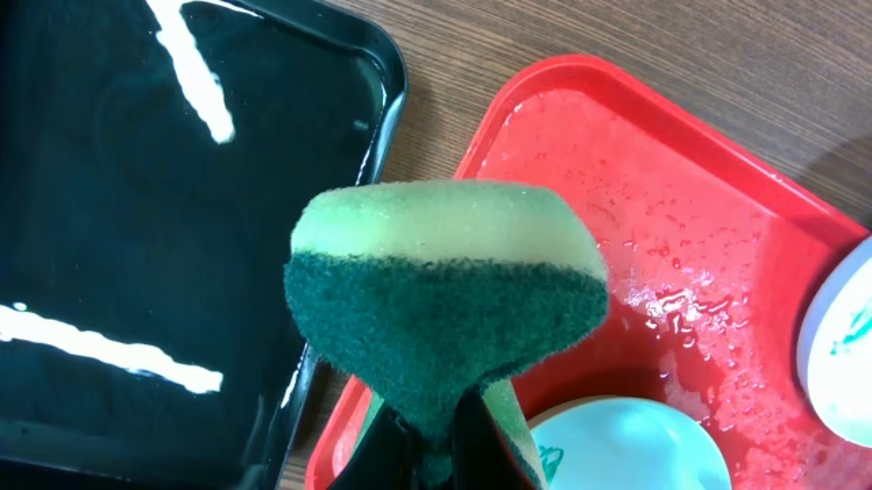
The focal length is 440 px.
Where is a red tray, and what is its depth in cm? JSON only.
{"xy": [725, 244], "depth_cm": 26.2}
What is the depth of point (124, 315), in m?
0.23
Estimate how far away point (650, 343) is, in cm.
27.1
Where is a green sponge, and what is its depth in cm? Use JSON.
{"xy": [446, 271], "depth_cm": 6.8}
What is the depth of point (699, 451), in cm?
27.9
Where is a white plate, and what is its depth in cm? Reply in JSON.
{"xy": [616, 443], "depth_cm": 27.5}
